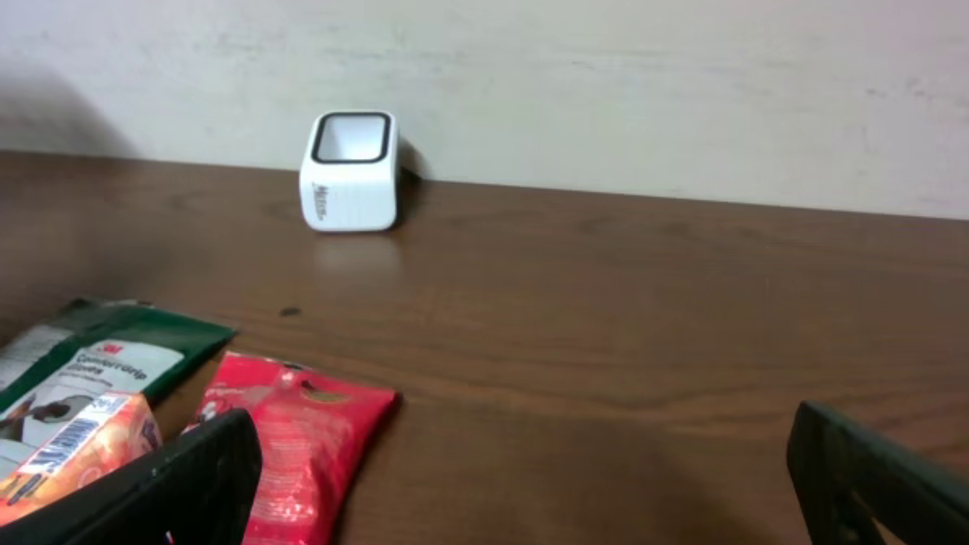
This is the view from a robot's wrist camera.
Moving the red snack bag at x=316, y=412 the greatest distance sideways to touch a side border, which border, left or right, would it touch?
right
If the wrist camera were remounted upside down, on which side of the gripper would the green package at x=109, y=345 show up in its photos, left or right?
right
